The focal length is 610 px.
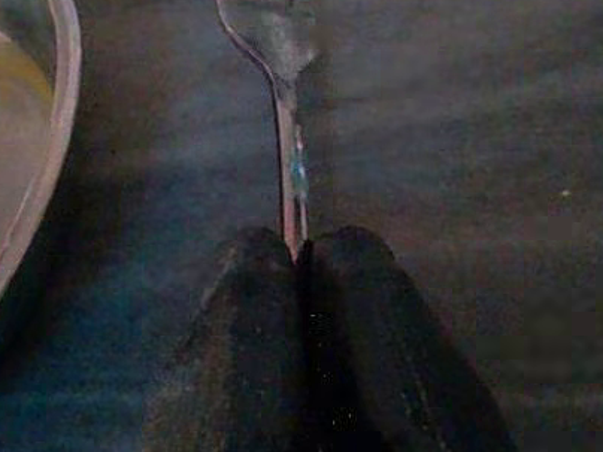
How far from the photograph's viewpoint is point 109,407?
4.12 inches

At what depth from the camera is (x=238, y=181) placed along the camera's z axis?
0.119m

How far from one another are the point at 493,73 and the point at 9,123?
0.112 m

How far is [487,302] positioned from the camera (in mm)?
99

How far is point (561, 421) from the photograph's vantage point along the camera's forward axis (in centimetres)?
9.0

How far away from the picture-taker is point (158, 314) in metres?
0.111

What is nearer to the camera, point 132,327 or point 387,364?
point 387,364

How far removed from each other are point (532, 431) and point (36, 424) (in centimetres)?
8.2

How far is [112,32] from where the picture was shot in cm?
14.8

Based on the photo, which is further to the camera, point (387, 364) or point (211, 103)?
point (211, 103)

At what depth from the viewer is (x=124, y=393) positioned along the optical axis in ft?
0.345

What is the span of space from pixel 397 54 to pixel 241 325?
0.077 meters

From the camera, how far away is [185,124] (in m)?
0.129

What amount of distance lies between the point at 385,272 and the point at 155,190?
0.188 ft

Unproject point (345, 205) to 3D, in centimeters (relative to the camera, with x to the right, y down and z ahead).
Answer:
(0.8, -0.4, 11.1)

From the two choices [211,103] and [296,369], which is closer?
[296,369]

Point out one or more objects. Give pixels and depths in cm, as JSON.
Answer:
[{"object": "metal fork", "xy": [275, 24], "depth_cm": 13.3}]

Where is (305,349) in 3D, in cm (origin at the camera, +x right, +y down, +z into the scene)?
(0.0, 1.5, 7.5)
